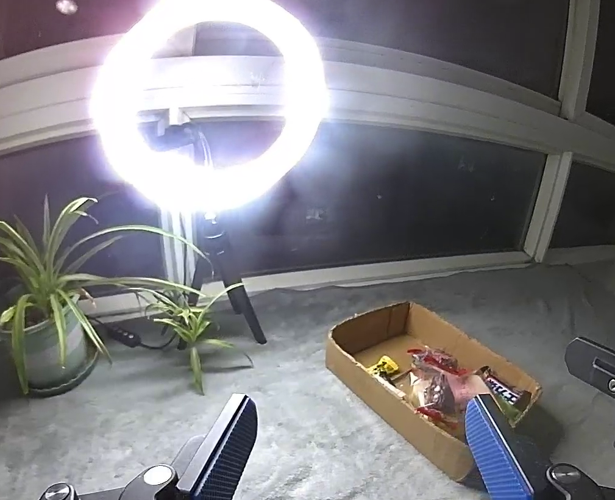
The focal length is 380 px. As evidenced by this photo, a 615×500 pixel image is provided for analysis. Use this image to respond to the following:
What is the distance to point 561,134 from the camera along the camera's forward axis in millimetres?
734

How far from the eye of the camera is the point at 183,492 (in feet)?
0.23

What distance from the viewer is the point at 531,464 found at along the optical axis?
6.8 cm

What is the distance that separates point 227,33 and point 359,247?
1.594 ft

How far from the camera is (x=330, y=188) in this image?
0.69 metres

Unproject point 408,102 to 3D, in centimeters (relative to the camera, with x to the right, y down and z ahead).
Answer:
(16.5, -25.8, 59.7)

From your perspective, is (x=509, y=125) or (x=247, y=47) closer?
(x=247, y=47)

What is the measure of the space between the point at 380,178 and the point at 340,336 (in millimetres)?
346

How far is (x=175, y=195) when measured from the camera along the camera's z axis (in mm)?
432

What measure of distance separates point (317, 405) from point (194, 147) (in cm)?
35.3

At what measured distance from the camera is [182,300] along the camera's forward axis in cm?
47.6

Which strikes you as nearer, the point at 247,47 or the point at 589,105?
the point at 247,47

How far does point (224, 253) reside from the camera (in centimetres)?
50.2

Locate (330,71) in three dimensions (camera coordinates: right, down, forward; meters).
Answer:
(0.027, -0.278, 0.537)

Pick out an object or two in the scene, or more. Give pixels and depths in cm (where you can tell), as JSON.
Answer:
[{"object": "bright ring light", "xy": [206, 100]}, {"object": "smaller plant", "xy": [192, 323], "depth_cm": 47.7}, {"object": "potted plant", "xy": [45, 336], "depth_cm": 39.2}]

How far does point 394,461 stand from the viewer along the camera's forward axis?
0.36 meters

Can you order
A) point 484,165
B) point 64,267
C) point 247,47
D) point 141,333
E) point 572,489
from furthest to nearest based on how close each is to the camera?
1. point 484,165
2. point 141,333
3. point 247,47
4. point 64,267
5. point 572,489

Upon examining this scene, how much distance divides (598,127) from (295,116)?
2.964 ft
